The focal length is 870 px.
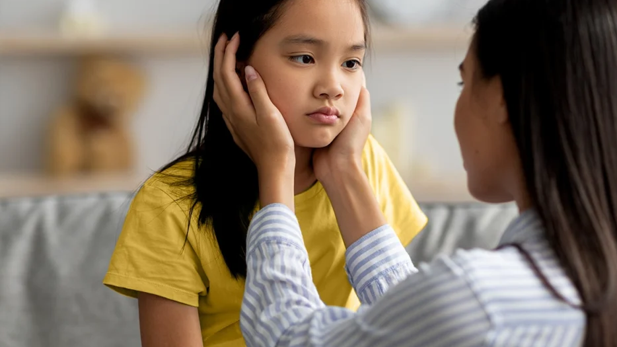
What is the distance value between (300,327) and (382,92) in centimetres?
255

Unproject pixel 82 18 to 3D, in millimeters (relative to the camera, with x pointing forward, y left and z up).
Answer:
(3423, 883, 607)

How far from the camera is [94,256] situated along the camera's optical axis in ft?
5.67

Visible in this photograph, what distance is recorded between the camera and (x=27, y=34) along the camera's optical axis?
332cm

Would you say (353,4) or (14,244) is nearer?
(353,4)

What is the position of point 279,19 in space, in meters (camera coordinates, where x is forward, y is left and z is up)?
(1.25, 0.04, 0.22)

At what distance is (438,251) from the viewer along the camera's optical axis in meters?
1.74

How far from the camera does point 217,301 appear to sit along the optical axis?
129 cm

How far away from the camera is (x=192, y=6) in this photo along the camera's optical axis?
348cm

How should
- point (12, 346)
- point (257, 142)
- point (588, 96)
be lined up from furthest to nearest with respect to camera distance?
point (12, 346) > point (257, 142) > point (588, 96)

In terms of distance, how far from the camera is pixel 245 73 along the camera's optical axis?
126cm

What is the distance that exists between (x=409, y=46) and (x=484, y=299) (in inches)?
97.3

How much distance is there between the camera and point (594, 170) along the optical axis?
2.84 ft

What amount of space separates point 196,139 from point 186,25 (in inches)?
81.5

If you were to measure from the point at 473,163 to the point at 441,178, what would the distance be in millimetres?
2203

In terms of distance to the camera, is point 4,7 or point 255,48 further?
point 4,7

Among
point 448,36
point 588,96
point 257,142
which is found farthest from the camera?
point 448,36

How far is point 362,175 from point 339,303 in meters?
0.23

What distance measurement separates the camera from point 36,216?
179 centimetres

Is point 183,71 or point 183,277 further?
point 183,71

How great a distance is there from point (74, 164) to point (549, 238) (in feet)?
9.07

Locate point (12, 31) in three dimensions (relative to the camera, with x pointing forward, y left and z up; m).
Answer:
(3.35, 1.13, 0.54)

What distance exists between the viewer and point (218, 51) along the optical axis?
128 centimetres
